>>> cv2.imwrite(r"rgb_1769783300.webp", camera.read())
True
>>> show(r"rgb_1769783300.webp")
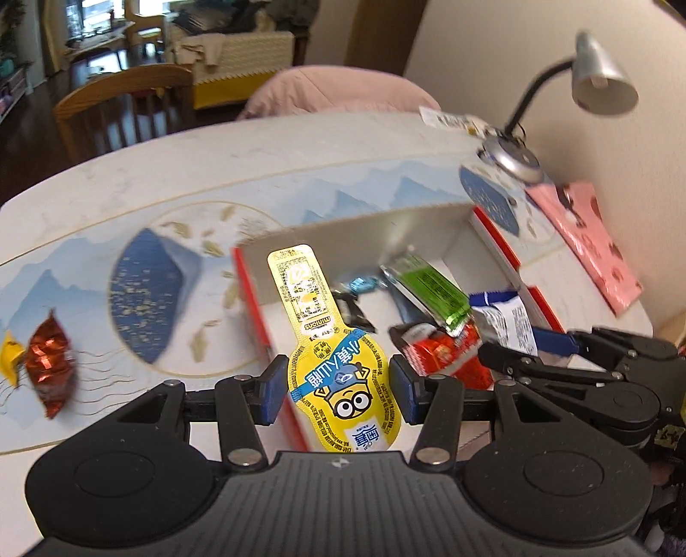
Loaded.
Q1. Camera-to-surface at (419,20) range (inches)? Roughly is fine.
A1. 68

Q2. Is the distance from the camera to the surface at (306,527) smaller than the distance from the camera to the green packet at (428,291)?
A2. Yes.

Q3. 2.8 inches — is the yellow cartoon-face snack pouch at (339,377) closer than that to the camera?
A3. No.

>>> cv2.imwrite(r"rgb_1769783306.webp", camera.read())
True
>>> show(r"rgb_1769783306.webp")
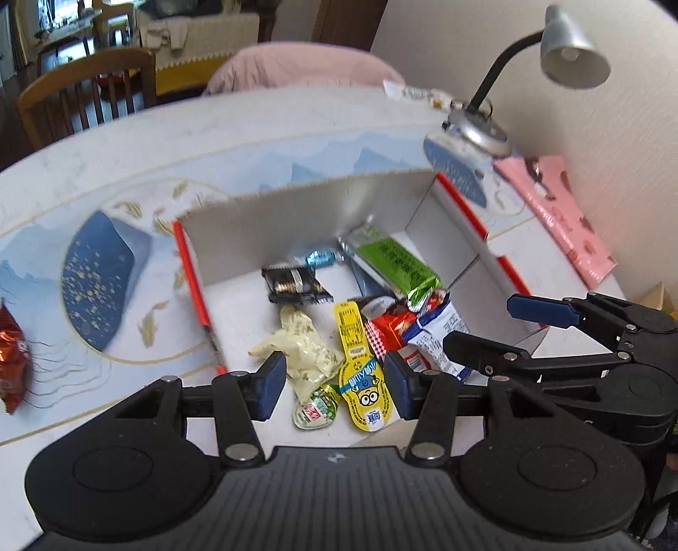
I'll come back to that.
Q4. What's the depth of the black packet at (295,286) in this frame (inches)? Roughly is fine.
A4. 11

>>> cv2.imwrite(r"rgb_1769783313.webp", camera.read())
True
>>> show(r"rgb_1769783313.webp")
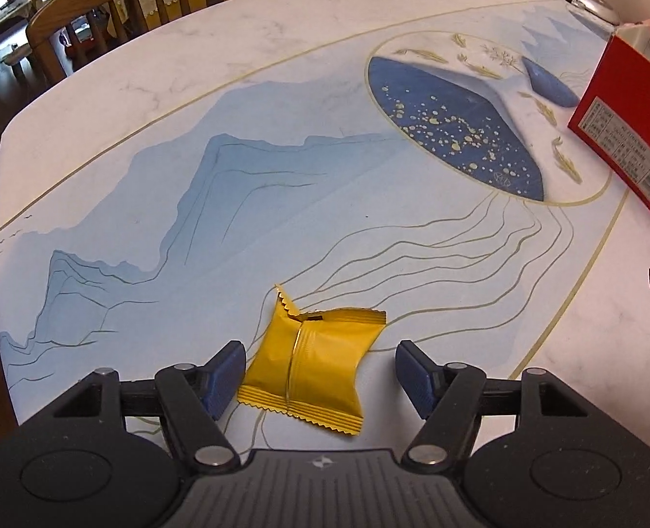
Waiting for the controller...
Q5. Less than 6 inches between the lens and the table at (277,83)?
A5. No.

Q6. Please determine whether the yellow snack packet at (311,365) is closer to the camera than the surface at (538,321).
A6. Yes.

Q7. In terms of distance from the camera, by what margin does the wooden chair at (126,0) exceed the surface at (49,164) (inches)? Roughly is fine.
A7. 36

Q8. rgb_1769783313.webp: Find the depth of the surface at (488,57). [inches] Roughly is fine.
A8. 12

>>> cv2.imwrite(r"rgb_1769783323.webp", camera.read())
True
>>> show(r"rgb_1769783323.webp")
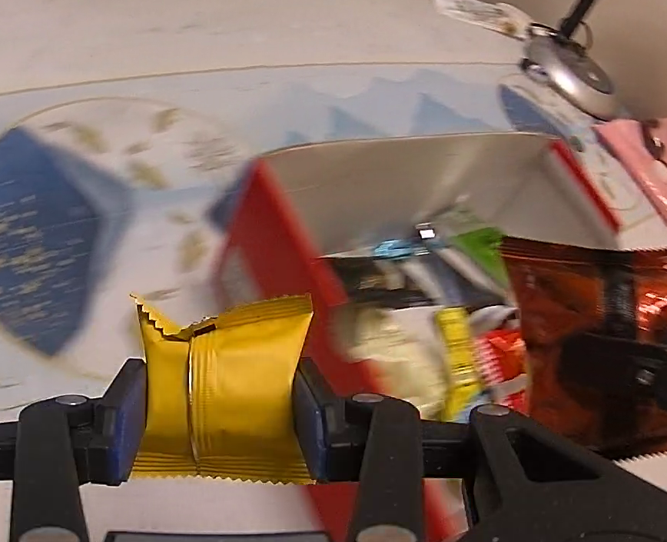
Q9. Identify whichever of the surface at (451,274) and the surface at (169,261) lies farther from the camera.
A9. surface at (451,274)

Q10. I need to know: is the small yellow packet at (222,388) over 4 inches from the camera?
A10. Yes.

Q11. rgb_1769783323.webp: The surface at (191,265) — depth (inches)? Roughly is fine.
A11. 14

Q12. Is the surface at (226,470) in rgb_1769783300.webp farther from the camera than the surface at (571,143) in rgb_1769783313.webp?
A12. No.

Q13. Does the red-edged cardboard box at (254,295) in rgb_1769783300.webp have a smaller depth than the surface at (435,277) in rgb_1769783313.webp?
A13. No.

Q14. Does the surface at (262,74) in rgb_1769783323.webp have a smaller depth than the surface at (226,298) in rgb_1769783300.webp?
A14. No.

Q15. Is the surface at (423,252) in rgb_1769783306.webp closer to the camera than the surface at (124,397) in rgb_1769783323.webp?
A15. No.

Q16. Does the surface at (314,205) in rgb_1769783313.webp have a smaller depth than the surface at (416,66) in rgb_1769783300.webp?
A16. Yes.

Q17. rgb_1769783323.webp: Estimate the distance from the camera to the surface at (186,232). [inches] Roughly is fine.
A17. 15

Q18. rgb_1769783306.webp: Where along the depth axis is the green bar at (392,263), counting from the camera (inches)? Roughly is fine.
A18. 12

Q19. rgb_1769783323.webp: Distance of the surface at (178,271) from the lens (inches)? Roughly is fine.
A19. 14

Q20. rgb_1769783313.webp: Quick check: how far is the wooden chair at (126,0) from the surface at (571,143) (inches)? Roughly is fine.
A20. 71

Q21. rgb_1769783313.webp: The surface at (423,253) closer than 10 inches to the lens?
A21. Yes.

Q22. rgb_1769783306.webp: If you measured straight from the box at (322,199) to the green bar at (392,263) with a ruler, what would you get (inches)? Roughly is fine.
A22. 4

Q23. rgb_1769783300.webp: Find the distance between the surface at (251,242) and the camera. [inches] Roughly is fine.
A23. 10

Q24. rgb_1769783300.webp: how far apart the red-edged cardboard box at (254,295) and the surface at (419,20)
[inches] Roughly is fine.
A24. 101

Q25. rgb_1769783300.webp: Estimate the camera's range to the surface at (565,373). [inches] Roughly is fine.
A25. 6

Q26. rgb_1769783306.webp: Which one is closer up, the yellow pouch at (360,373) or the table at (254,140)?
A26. yellow pouch

